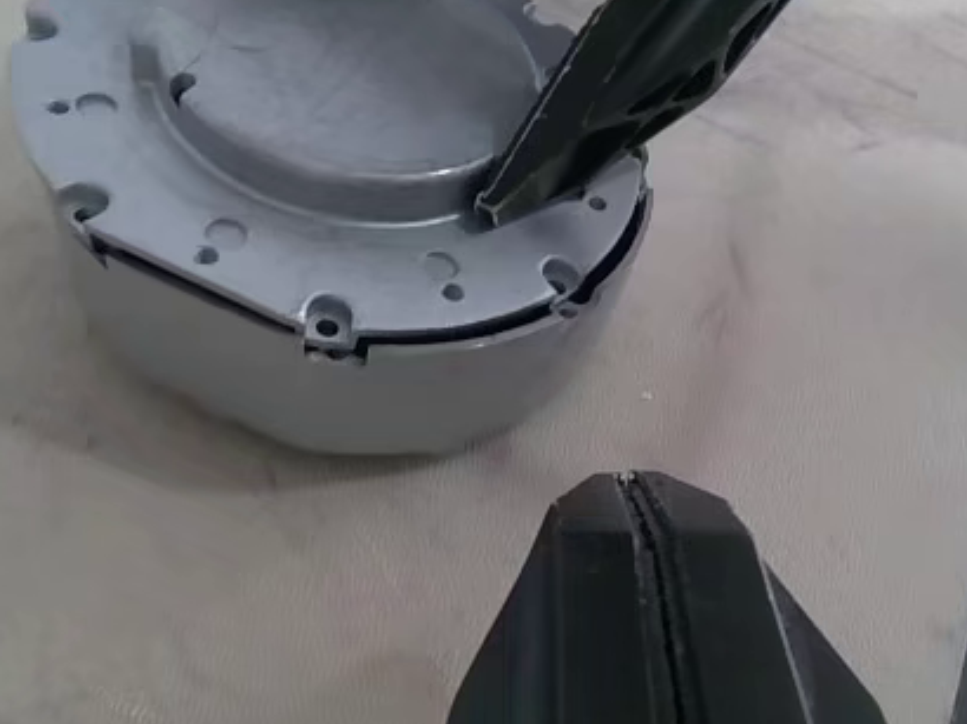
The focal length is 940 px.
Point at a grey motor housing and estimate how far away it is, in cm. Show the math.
Position in the image: (265, 126)
Edge pixels: (14, 46), (610, 307)
Size in pixels = sqrt((610 - 14)^2 + (307 - 46)^2) = 651 px
Actual size ≈ 9.5 cm
Depth = focal length * actual size / size in pixels = 940 * 9.5 / 651 = 13.7 cm
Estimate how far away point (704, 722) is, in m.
0.060
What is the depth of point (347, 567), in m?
0.139
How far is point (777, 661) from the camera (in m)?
0.064
